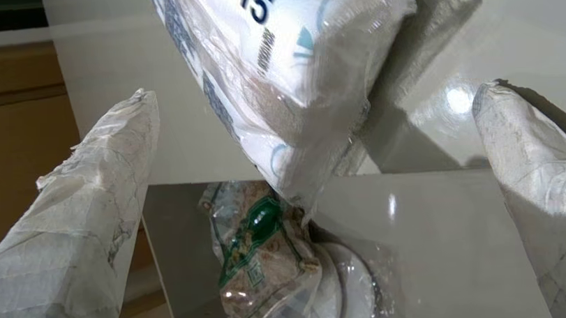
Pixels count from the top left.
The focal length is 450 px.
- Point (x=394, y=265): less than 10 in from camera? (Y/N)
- N
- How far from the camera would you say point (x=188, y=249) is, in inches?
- approximately 33.1 in
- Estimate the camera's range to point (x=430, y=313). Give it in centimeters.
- approximately 43.8 cm
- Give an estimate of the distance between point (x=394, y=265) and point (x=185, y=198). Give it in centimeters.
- approximately 48.4 cm
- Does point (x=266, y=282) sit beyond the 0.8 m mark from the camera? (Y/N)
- N
